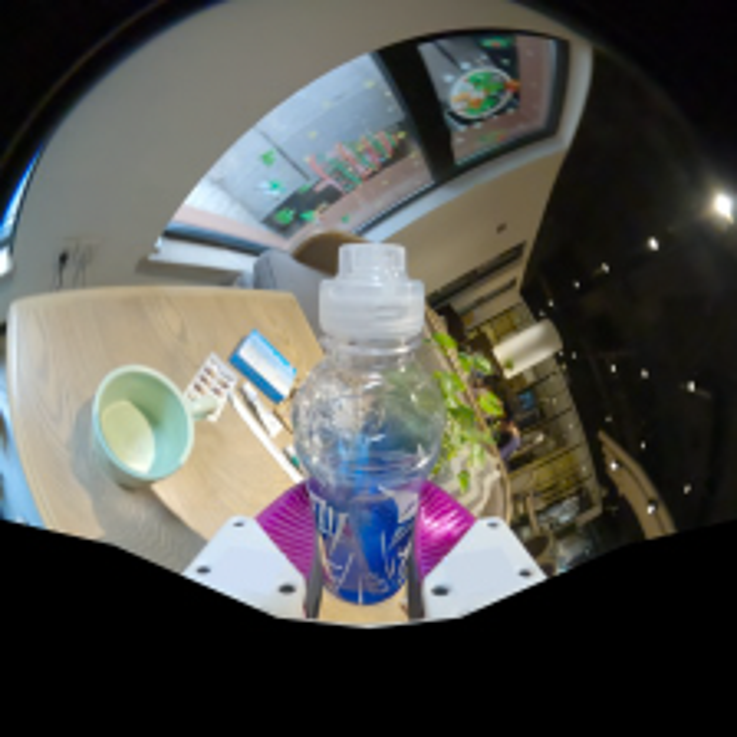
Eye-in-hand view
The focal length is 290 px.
between the surface at column 208, row 166 and the surface at column 547, row 235 which is further from camera surface at column 547, row 235
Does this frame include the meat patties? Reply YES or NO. NO
